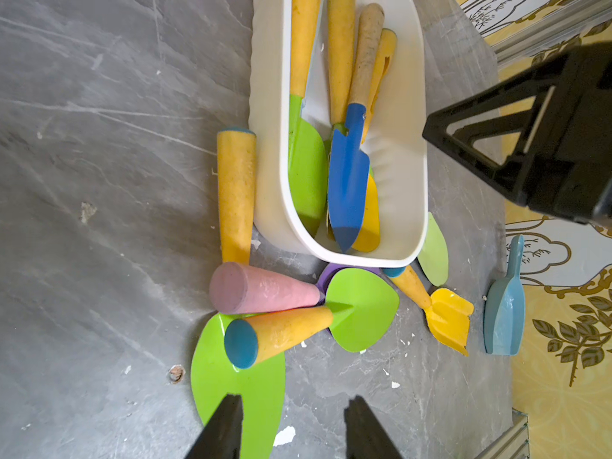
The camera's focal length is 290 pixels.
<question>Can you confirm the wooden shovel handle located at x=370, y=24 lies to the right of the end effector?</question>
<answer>Yes.</answer>
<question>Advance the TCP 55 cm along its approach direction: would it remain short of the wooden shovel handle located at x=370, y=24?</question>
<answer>No.</answer>
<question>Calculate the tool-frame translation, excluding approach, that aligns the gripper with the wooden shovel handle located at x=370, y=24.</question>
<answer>Right 7.8 cm, up 14.3 cm.</answer>
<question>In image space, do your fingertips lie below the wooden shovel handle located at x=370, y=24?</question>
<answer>Yes.</answer>
